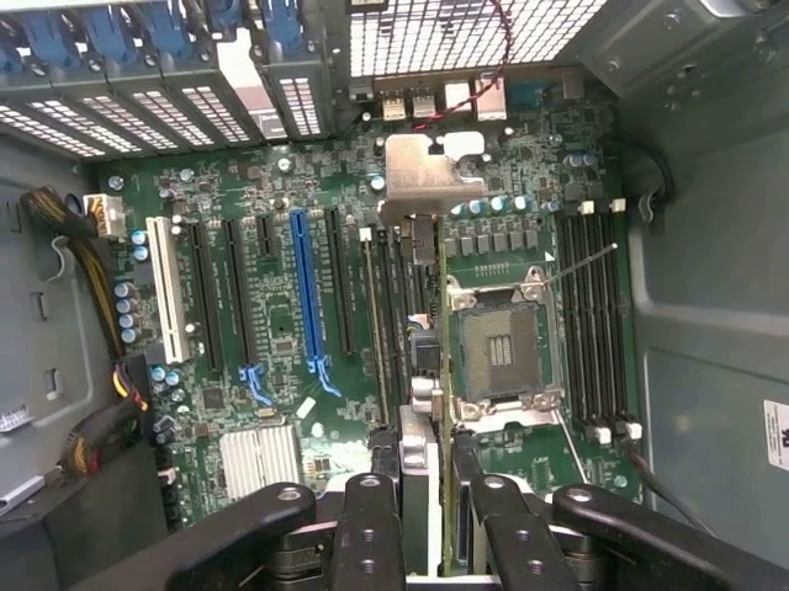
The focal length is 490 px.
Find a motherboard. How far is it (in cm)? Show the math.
Location: (273, 304)
Edge pixels: (129, 350), (627, 291)
Apparent size = √((627 - 129)² + (350 - 291)²) = 501 px
Physical size ≈ 31.4 cm
Depth = focal length × physical size / apparent size = 490 × 31.4 / 501 = 30.7 cm
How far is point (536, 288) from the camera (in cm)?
30.7
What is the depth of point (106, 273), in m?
0.278
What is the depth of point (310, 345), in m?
0.293
